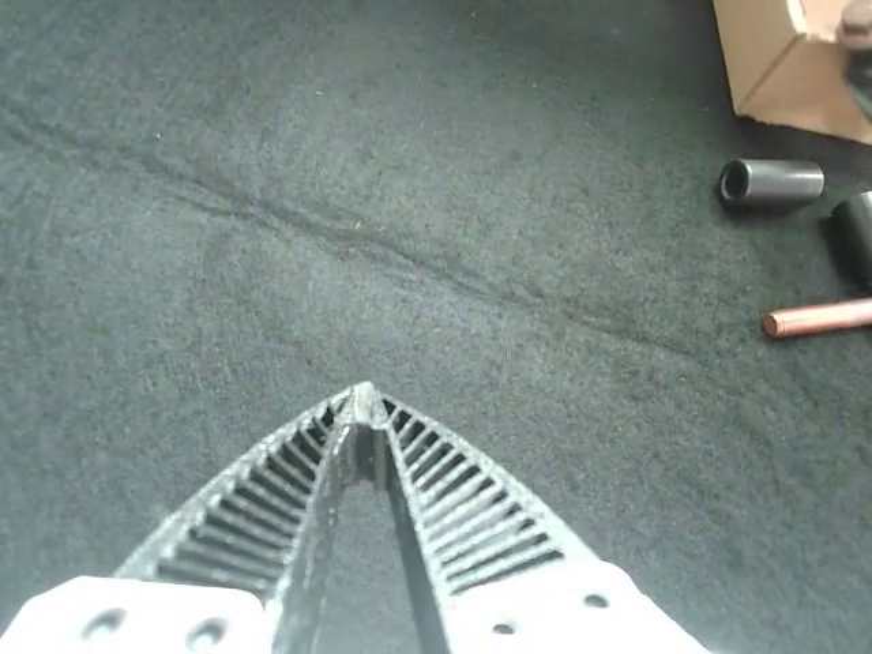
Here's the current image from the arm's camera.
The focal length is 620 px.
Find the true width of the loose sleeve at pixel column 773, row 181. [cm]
1.8 cm

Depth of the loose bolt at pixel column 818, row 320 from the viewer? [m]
0.209 m

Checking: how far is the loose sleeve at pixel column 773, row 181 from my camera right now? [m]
0.221 m

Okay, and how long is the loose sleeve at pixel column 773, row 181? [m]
0.036 m

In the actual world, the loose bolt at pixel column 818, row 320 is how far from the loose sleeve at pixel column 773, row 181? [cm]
5.2 cm

